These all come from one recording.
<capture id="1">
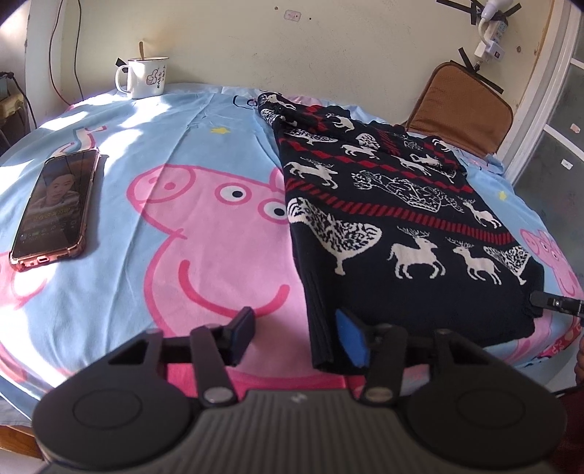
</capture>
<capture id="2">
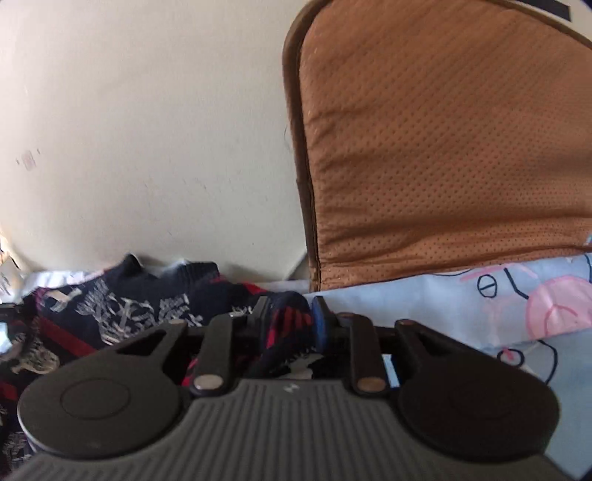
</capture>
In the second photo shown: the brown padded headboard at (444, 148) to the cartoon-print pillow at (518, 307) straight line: 130 mm
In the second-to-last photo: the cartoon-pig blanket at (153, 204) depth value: 203 mm
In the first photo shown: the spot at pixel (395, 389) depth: 61 mm
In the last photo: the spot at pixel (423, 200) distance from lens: 203 mm
